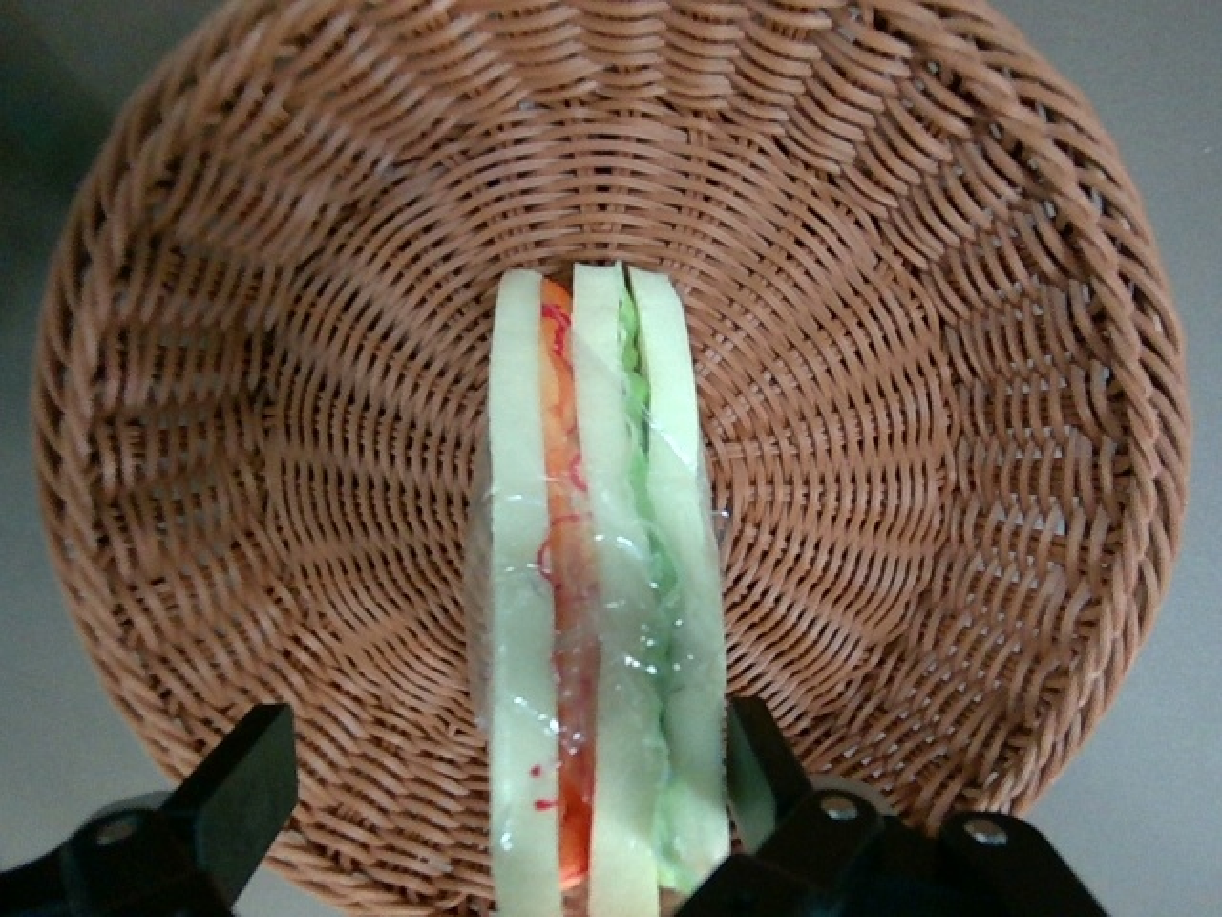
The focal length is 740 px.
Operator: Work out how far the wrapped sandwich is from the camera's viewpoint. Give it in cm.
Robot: Roughly 15.3 cm.
